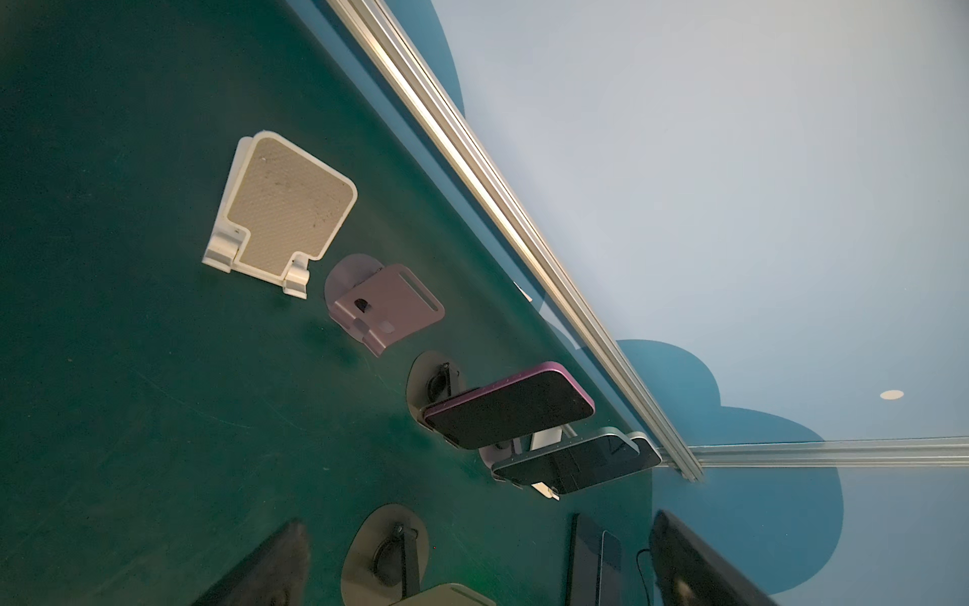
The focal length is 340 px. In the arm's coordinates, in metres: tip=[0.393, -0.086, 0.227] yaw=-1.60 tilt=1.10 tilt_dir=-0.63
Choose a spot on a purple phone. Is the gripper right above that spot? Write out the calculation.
Purple phone: pixel (536, 400)
Spot straight below the gripper: (237, 501)
Gap right in the picture ≈ 0.158 m
Gap up in the picture ≈ 0.066 m
Picture right, in the arm's axes = (cos(yaw), sin(yaw)) = (cos(-1.60), sin(-1.60)) = (-0.029, -1.000)
Picture up, in the arm's axes = (-sin(yaw), cos(yaw)) = (1.000, -0.029)
Move = gap right × picture right + gap up × picture up = 0.158 × (-0.029, -1.000) + 0.066 × (1.000, -0.029) = (0.061, -0.160) m
New position = tip + move = (0.393, -0.086) + (0.061, -0.160) = (0.454, -0.246) m
Distance to move = √(0.061² + (-0.160)²) = 0.171 m
Lined up (within 0.02 m)? 0.171 ≥ 0.02, so no
